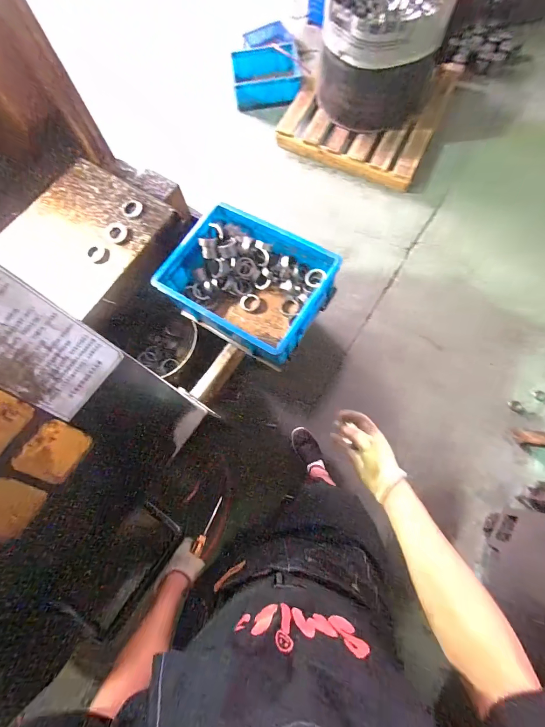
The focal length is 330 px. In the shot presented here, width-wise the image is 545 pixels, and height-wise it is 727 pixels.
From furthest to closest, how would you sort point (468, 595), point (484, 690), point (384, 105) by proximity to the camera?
point (384, 105) → point (468, 595) → point (484, 690)

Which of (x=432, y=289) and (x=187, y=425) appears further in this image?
(x=432, y=289)

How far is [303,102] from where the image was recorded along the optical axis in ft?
5.95

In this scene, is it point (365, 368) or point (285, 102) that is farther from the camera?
point (285, 102)

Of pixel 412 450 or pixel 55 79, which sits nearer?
pixel 55 79

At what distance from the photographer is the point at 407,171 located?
5.501ft

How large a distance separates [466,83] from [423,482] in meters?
2.07

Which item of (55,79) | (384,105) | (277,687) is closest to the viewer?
(277,687)

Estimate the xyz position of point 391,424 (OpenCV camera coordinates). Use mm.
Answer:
(552, 283, 1533)

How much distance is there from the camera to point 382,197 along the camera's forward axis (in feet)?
5.82

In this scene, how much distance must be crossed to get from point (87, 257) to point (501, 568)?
1626mm

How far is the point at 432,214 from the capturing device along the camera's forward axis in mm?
1648

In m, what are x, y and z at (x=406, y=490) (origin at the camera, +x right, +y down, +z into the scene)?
(0.199, 0.188, 0.491)

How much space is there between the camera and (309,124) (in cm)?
182.7

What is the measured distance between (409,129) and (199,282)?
168.2 cm

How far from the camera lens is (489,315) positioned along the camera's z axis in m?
1.35

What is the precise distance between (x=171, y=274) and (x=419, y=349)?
116.1 centimetres

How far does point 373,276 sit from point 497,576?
1275 mm

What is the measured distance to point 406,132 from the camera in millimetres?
1747

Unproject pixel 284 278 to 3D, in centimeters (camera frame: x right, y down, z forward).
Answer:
(2.9, -20.1, 78.2)

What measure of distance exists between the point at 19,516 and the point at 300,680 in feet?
1.05

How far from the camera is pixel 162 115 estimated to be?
1700 millimetres

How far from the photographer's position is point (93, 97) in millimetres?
1521
